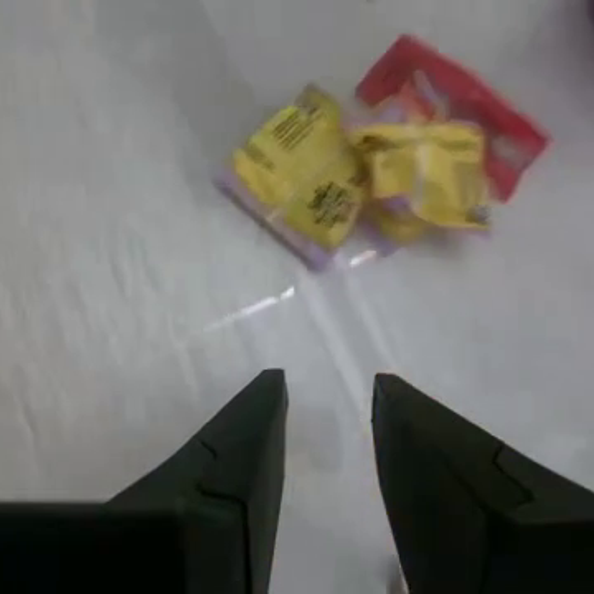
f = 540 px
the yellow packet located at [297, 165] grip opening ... 74 mm
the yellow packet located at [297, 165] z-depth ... 292 mm
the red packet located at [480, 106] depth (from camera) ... 316 mm
